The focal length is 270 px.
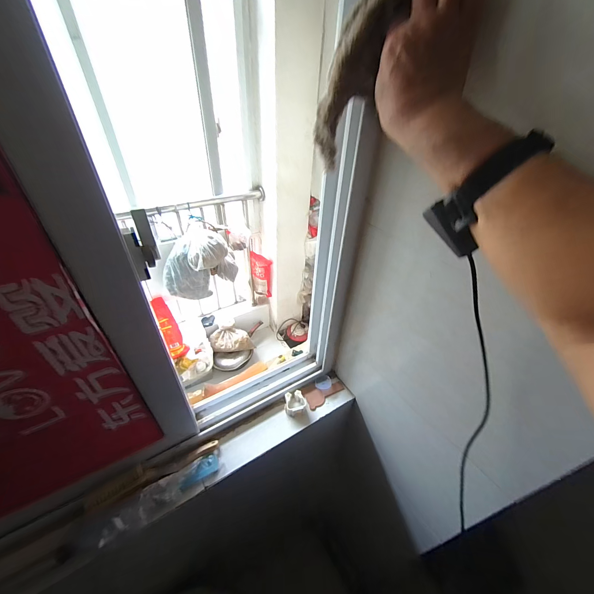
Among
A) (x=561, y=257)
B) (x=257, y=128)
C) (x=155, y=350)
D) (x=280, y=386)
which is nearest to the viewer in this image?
(x=561, y=257)

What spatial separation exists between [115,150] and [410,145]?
1.494 m

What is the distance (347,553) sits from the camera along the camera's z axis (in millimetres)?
1161

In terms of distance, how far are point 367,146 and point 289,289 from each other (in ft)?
5.558

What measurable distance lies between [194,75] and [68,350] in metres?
1.437

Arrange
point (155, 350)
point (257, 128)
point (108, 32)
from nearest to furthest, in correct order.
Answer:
point (155, 350)
point (108, 32)
point (257, 128)

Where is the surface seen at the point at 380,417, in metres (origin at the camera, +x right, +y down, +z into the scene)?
(0.204, 0.291, 0.656)

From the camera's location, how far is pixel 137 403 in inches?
18.88

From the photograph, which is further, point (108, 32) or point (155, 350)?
point (108, 32)

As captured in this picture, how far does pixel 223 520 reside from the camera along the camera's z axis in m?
1.101

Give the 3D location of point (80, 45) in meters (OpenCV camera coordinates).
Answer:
(-0.846, -0.985, 1.024)

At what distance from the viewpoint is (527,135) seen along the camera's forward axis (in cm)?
22.0

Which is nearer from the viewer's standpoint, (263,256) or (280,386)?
(280,386)

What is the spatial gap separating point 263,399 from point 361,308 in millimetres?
352

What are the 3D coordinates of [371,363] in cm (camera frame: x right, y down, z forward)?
(17.1, 15.1, 62.3)

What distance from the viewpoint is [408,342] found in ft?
1.640

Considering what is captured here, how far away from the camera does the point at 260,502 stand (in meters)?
1.191

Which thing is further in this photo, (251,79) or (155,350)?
(251,79)

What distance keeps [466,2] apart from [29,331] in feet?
1.922

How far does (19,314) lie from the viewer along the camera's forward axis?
0.305 meters

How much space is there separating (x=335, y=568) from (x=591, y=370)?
1.443m

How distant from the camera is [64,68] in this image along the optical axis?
3.329 ft

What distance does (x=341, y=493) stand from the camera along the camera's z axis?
1.265 metres
